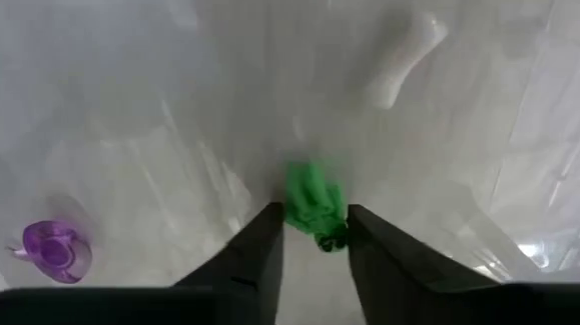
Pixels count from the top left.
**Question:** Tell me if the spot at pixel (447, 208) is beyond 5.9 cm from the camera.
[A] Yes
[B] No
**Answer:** A

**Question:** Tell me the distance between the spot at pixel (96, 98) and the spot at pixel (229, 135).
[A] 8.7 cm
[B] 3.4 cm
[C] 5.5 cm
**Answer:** B

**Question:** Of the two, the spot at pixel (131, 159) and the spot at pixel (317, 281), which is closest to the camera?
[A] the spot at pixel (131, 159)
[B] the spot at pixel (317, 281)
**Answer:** A

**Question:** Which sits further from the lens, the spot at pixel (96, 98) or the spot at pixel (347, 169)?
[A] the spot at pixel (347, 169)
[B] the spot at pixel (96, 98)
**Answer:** A

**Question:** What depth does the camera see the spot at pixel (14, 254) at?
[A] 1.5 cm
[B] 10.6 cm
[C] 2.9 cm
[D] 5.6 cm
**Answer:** B

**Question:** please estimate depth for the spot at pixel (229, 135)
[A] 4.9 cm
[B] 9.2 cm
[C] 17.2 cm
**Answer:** B

